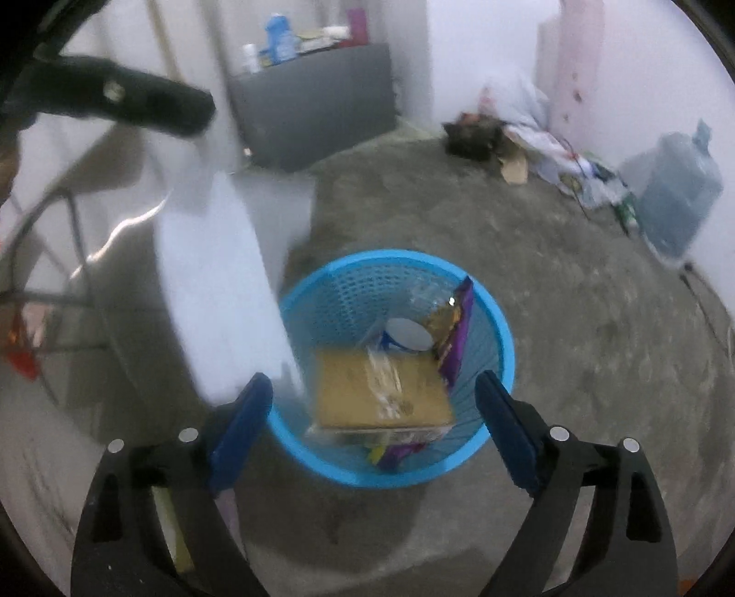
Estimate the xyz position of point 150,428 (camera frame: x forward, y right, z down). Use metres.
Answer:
(0.445, -0.489, 0.273)

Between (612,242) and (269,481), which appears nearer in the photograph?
(269,481)

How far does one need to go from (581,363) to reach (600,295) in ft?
0.628

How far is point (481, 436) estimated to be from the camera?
25.4 centimetres

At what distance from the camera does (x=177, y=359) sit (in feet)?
1.763

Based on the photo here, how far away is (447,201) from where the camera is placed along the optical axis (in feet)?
2.345

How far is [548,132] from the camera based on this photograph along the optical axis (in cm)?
74.8

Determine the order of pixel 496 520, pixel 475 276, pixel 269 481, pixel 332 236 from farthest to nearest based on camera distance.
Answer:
pixel 332 236 > pixel 475 276 > pixel 269 481 > pixel 496 520

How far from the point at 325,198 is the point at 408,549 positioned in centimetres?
85.9

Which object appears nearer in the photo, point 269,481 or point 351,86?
point 269,481

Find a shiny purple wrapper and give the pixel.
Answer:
[460,331]

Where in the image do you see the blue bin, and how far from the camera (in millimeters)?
(503, 331), 292 millimeters

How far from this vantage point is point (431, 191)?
747 millimetres

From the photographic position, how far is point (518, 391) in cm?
43.1

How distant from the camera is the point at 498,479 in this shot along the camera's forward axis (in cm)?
35.9

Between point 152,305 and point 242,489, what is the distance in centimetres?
57.3

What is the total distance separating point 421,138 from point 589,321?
2.848 ft

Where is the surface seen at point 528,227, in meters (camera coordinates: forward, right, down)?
(0.633, 0.401, -0.200)

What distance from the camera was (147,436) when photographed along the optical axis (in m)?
0.435

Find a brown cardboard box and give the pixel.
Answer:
(363, 391)
